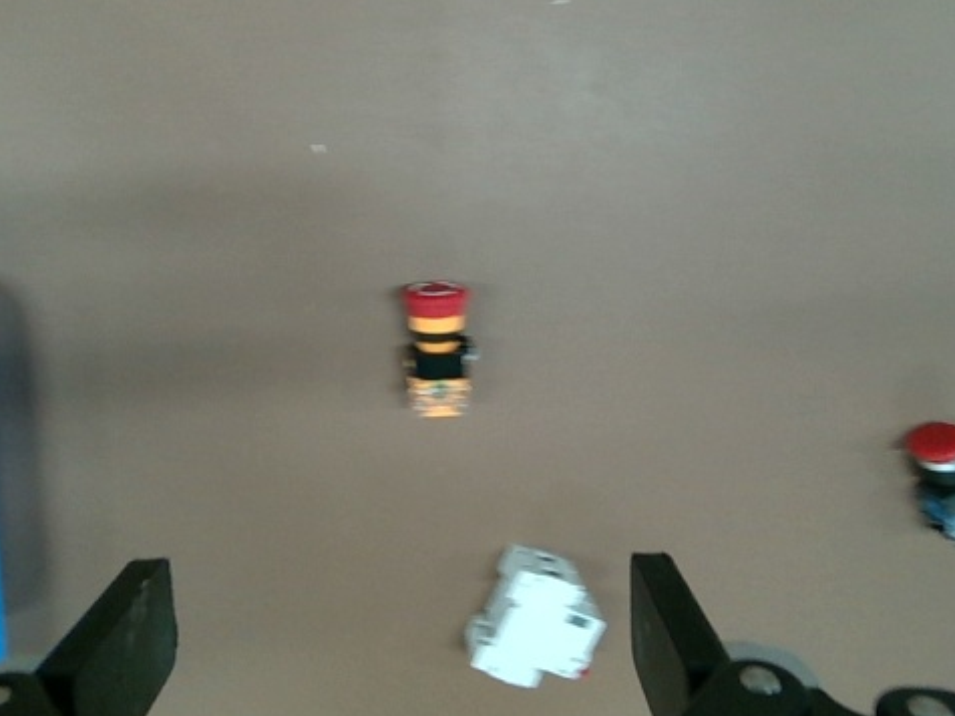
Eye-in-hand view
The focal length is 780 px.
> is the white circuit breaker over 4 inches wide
No.
